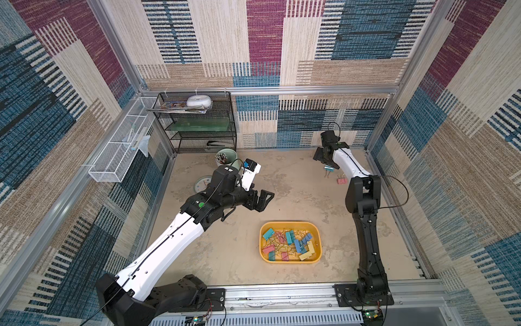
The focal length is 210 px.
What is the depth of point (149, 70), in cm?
88.4
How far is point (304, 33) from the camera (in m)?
0.785
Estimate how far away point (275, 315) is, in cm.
72.0
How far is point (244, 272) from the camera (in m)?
0.813
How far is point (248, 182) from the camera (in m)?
0.627
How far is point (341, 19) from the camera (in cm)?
75.7
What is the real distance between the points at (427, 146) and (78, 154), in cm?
124.6
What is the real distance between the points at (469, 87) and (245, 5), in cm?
77.8
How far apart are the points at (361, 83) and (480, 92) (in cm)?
42.9
